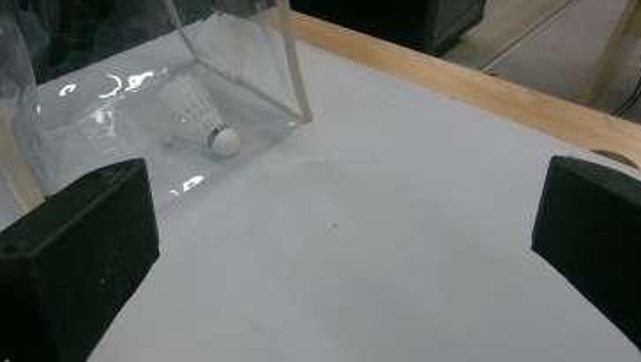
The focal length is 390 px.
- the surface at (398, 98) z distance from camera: 16.2 inches.
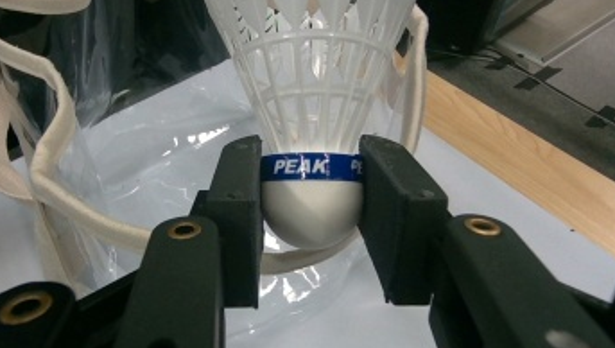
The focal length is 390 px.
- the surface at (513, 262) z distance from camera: 2.6 inches.
